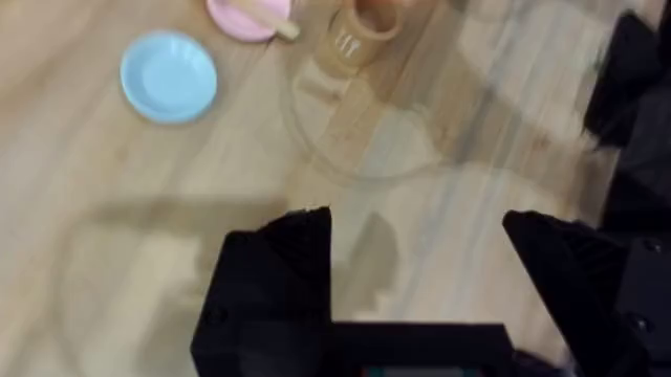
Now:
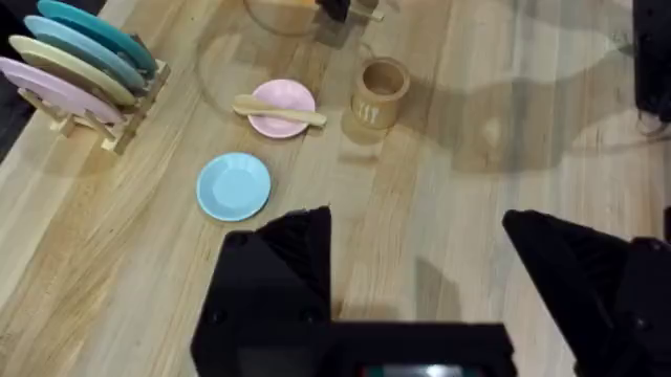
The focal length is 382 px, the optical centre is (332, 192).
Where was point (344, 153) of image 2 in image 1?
[307, 80]
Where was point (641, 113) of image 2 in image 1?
[584, 130]
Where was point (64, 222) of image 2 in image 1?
out of view
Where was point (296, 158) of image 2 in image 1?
[252, 68]
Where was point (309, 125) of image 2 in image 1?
[277, 33]
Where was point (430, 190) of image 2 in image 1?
[383, 147]
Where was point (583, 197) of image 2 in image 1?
[513, 193]
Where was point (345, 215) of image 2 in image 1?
[290, 149]
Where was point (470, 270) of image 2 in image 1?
[397, 236]
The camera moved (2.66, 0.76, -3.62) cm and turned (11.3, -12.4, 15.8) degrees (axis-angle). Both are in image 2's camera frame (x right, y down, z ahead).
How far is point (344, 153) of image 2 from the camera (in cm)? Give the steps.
Match in image 1: (307, 80)
Lens distortion: small
With the camera's turn undone = (307, 80) rotated by (-11.3, 12.4, -15.8) degrees = (370, 157)
Disparity in x = 370 - 344 = 26 px
Pixels from centre = 370 - 332 = 38 px
Depth = (focal length × move right - pixels from centre × move ahead) / disparity = (382 × 2.66 - 38 × (-3.62)) / 26 = (1016.12 - (-137.56)) / 26 = 1153.68 / 26 = 44.4 cm
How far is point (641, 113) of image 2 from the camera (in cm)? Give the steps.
Match in image 1: (584, 130)
Lens distortion: small
With the camera's turn undone = (584, 130) rotated by (-11.3, 12.4, -15.8) degrees = (690, 113)
Disparity in x = 690 - 641 = 49 px
Pixels from centre = 690 - 332 = 358 px
Depth = (focal length × move right - pixels from centre × move ahead) / disparity = (382 × 2.66 - 358 × (-3.62)) / 49 = (1016.12 - (-1295.96)) / 49 = 2312.08 / 49 = 47.2 cm
